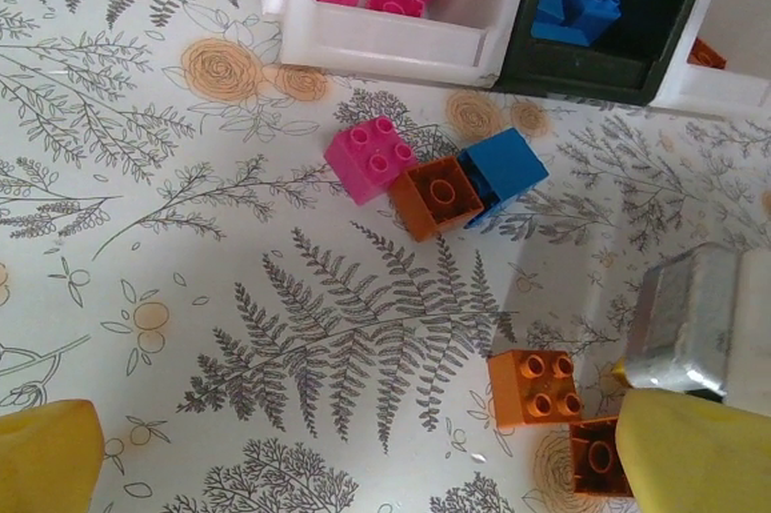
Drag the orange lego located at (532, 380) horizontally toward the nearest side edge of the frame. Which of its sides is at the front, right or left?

right

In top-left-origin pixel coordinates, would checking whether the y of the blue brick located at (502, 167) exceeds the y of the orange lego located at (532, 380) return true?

no

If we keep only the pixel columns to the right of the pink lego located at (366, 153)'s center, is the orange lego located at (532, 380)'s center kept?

yes

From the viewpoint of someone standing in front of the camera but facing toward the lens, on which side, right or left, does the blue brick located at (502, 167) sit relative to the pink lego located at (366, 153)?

left

